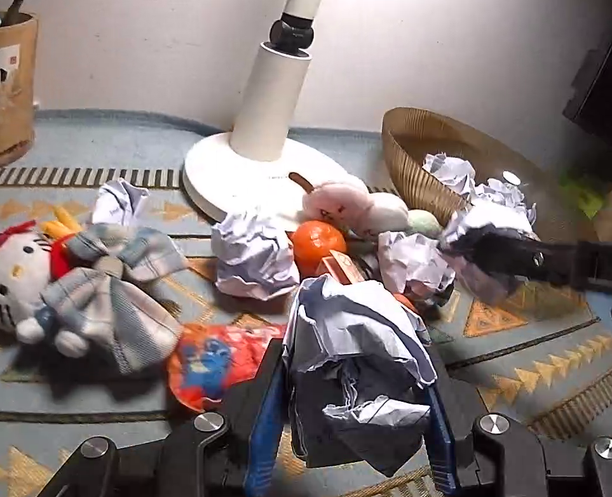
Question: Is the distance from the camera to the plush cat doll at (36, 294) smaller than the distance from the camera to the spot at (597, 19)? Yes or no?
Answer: yes

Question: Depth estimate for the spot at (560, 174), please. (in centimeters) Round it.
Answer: 63 centimeters

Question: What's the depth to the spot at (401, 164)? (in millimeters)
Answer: 323 millimeters

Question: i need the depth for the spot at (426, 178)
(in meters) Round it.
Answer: 0.30 meters

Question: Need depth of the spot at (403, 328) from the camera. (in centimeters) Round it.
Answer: 10 centimeters

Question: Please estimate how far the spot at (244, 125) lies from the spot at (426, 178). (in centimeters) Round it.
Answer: 16 centimeters

